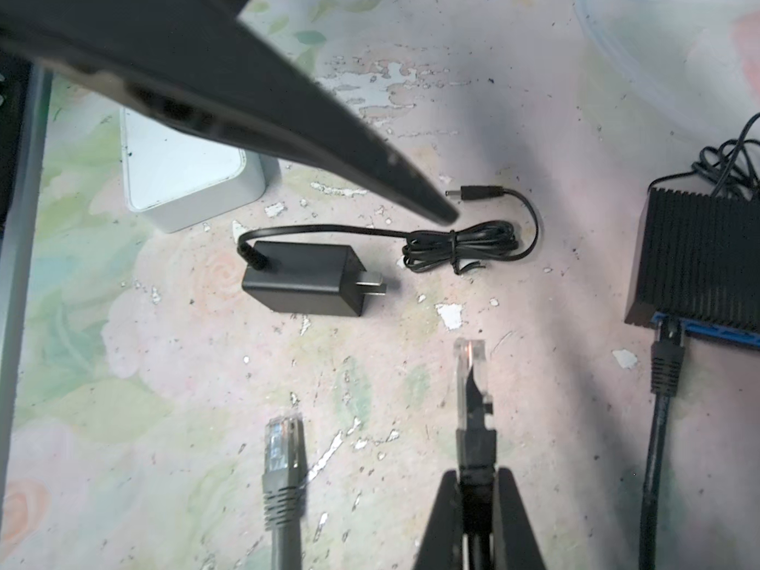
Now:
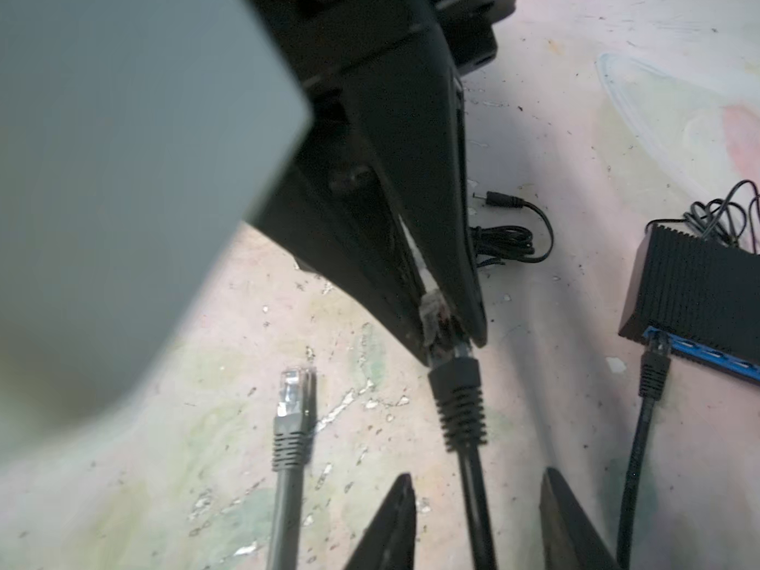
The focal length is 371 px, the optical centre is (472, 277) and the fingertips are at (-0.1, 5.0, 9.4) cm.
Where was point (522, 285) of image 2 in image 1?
[510, 285]
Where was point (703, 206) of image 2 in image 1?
[715, 150]
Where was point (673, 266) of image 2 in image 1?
[678, 236]
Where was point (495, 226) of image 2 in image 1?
[472, 225]
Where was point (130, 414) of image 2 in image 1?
[132, 488]
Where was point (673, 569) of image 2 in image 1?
out of view
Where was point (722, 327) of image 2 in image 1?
[743, 301]
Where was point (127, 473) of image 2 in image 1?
[136, 547]
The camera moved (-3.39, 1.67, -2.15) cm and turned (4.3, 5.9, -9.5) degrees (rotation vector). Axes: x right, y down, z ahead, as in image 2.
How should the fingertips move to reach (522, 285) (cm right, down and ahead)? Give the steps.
Match in image 1: (510, 285)
Lens distortion: small
Without the rotation = (510, 285) rotated by (-4.3, -5.9, 9.5) degrees = (468, 316)
Shift in x = 468 − 522 = -54 px
Pixels from centre = 468 − 472 = -4 px
Depth = (focal length × move right − pixels from centre × move ahead) ÷ shift = (371 × (-3.39) − (-4) × (-2.15)) ÷ (-54) = (-1257.69 − 8.6) ÷ (-54) = -1266.29 ÷ (-54) = 23.4 cm
Right of the camera = (x − centre x) × depth ÷ focal length = (522 − 472) × 23.4 ÷ 371 = 3.2 cm
Down from the camera = (y − centre y) × depth ÷ focal length = (285 − 277) × 23.4 ÷ 371 = 0.5 cm
From the fingertips = (right, down, depth) − fingertips = (3.2, 0.5, 23.4) − (-0.1, 5.0, 9.4) = (3.3, -4.5, 14.0) cm
Would closing now pinch that exact spot? no
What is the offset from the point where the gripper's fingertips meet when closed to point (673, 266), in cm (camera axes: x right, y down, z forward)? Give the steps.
Match in image 1: (678, 236)
Lens distortion: small
Without the rotation = (678, 236) rotated by (-4.3, -5.9, 9.5) degrees = (632, 295)
Shift in x = 632 − 673 = -41 px
Pixels from centre = 632 − 472 = 160 px
Depth = (focal length × move right − pixels from centre × move ahead) ÷ shift = (371 × (-3.39) − 160 × (-2.15)) ÷ (-41) = (-1257.69 − (-344)) ÷ (-41) = -913.69 ÷ (-41) = 22.3 cm
Right of the camera = (x − centre x) × depth ÷ focal length = (673 − 472) × 22.3 ÷ 371 = 12.1 cm
Down from the camera = (y − centre y) × depth ÷ focal length = (266 − 277) × 22.3 ÷ 371 = -0.7 cm
From the fingertips = (right, down, depth) − fingertips = (12.1, -0.7, 22.3) − (-0.1, 5.0, 9.4) = (12.2, -5.7, 12.9) cm
Would closing now pinch that exact spot? no
